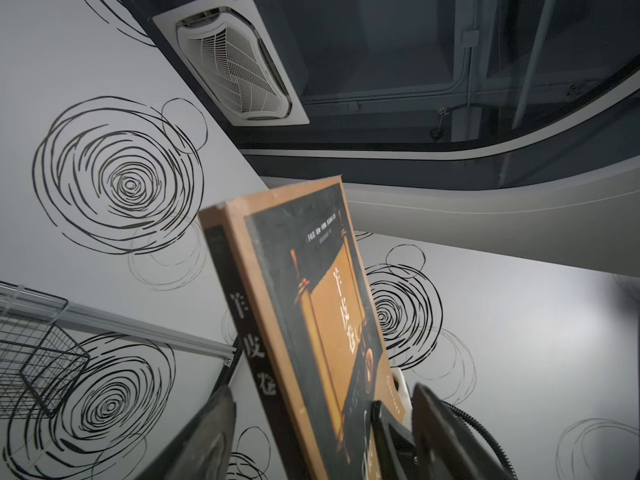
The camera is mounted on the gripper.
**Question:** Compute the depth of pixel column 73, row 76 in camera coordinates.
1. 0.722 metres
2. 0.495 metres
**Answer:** 2

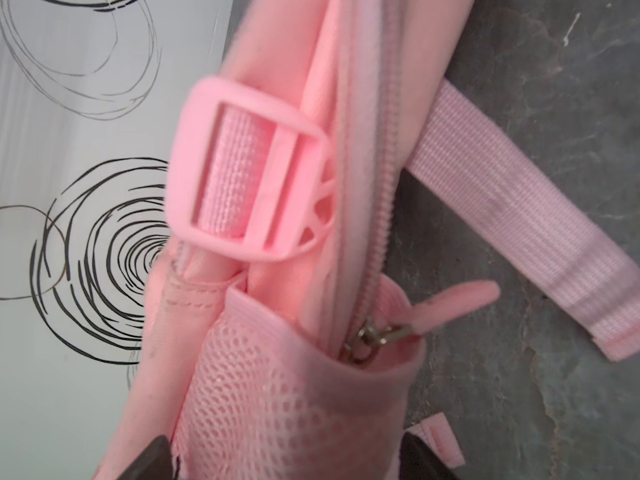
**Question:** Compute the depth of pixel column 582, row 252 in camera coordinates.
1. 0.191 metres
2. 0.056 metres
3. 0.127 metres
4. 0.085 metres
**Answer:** 3

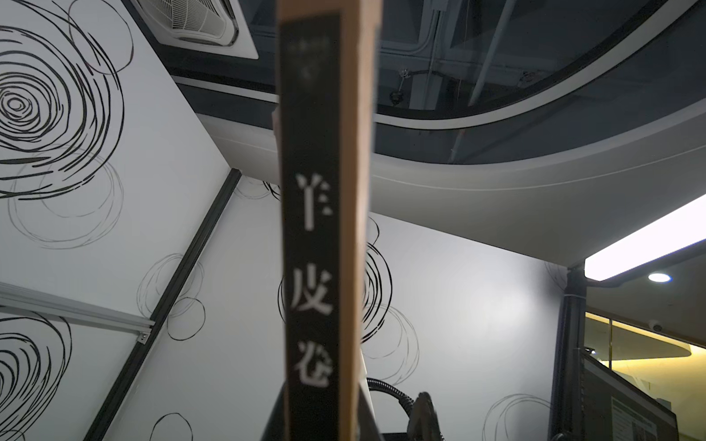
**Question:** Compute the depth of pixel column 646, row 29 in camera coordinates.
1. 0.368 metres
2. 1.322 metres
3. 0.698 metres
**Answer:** 2

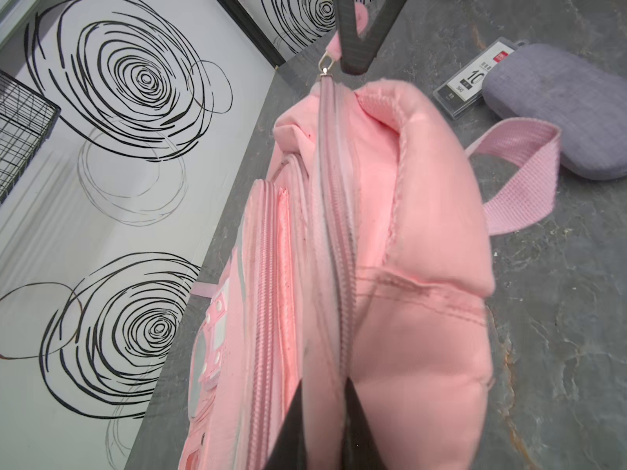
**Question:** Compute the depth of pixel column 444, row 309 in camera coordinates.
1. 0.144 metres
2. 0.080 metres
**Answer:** 2

